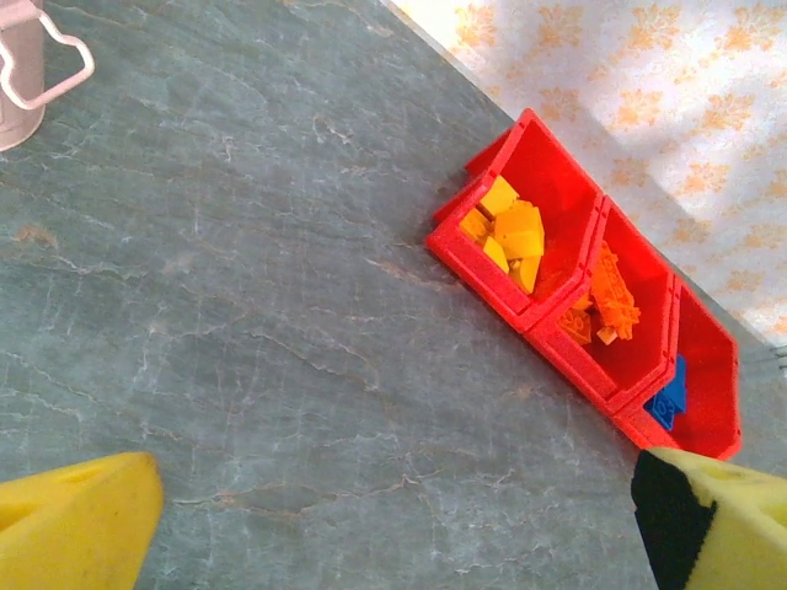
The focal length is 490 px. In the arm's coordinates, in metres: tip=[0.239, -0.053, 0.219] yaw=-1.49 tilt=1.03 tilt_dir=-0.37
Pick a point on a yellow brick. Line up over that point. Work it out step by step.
Yellow brick: at (501, 196)
Going straight down, the gripper lands at: (165, 503)
Offset right in the image ≈ 0.241 m
Offset up in the image ≈ 0.267 m
Image right, in the arm's axes = (cos(yaw), sin(yaw)) = (cos(-1.49), sin(-1.49)) = (0.081, -0.997)
Image up, in the arm's axes = (-sin(yaw), cos(yaw)) = (0.997, 0.081)
Move = offset right · image right + offset up · image up = 0.241 · (0.081, -0.997) + 0.267 · (0.997, 0.081) = (0.286, -0.219) m
Goal = tip + move = (0.239, -0.053) + (0.286, -0.219) = (0.525, -0.272) m
Length of the move = √(0.286² + (-0.219)²) = 0.360 m
Lined up before moving (within 0.02 m)? 0.360 ≥ 0.02, so no
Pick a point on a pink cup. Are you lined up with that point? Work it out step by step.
Pink cup: at (22, 95)
Going straight down, the gripper lands at: (165, 503)
Offset right in the image ≈ -0.106 m
Offset up in the image ≈ 0.174 m
Image right, in the arm's axes = (cos(yaw), sin(yaw)) = (cos(-1.49), sin(-1.49)) = (0.081, -0.997)
Image up, in the arm's axes = (-sin(yaw), cos(yaw)) = (0.997, 0.081)
Move = offset right · image right + offset up · image up = -0.106 · (0.081, -0.997) + 0.174 · (0.997, 0.081) = (0.165, 0.120) m
Goal = tip + move = (0.239, -0.053) + (0.165, 0.120) = (0.404, 0.067) m
Length of the move = √(0.165² + 0.120²) = 0.204 m
Lined up (within 0.02 m)? 0.204 ≥ 0.02, so no
